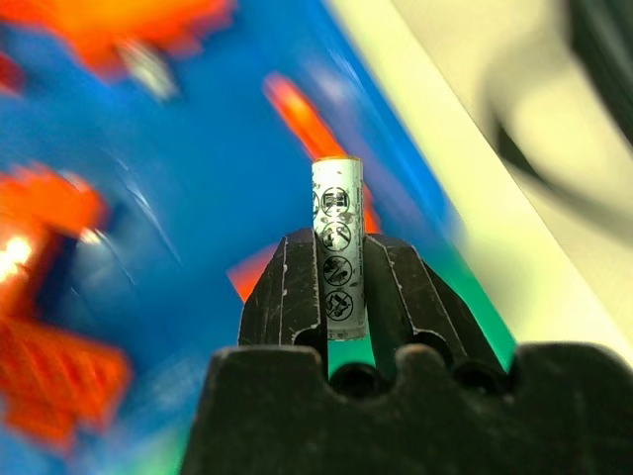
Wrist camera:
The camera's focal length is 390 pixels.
Measured point to point, the surface at (94,49) and the surface at (450,72) are nineteen centimetres apart.
Along the camera's viewing axis, the surface at (94,49) is nineteen centimetres out.
The depth of the surface at (204,277) is nineteen centimetres.
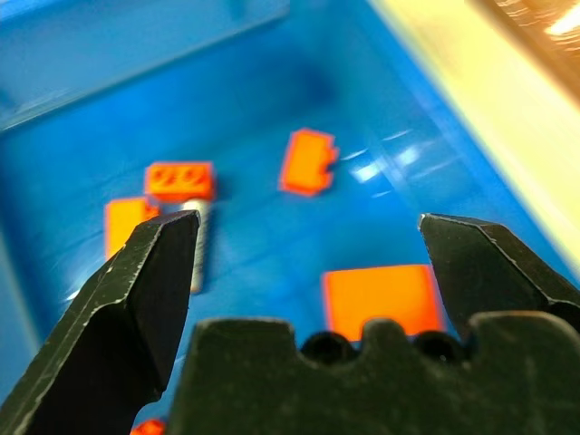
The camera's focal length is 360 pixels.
Measured point to point, the surface at (577,200) and the surface at (410,275) are thirteen centimetres apart.
Along the camera's viewing axis, the surface at (249,226) is nineteen centimetres out.
The depth of the surface at (87,292) is six centimetres.
